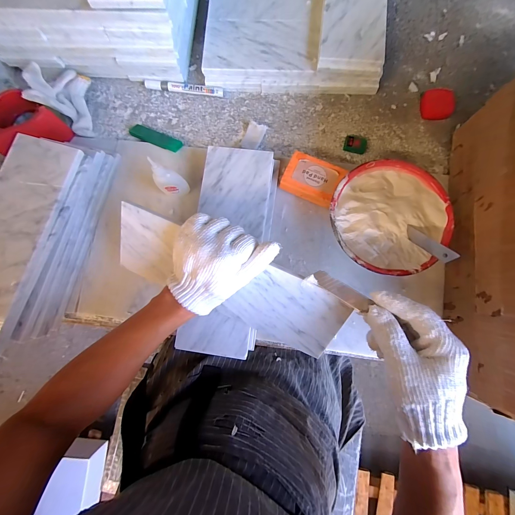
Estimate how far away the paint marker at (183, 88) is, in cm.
44.8
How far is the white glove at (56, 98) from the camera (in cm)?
41.4
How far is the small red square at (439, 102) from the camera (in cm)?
42.0
